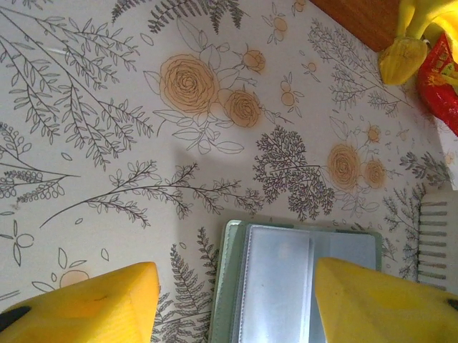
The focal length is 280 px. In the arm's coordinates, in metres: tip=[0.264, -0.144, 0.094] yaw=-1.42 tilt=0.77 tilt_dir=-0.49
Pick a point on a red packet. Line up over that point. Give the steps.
Red packet: pixel (438, 94)
Spot straight below the gripper: (167, 248)
Error right in the picture ≈ 0.260 m
Error up in the picture ≈ 0.132 m
Picture right, in the arm's axes = (cos(yaw), sin(yaw)) = (cos(-1.42), sin(-1.42)) = (0.150, -0.989)
Picture up, in the arm's axes = (-sin(yaw), cos(yaw)) = (0.989, 0.150)
Move = error right × picture right + error up × picture up = 0.260 × (0.150, -0.989) + 0.132 × (0.989, 0.150) = (0.170, -0.237) m
Target = tip + move = (0.264, -0.144) + (0.170, -0.237) = (0.434, -0.381) m
Distance to move = √(0.170² + (-0.237)²) = 0.292 m
Lined up already (within 0.02 m)? 0.292 ≥ 0.02, so no
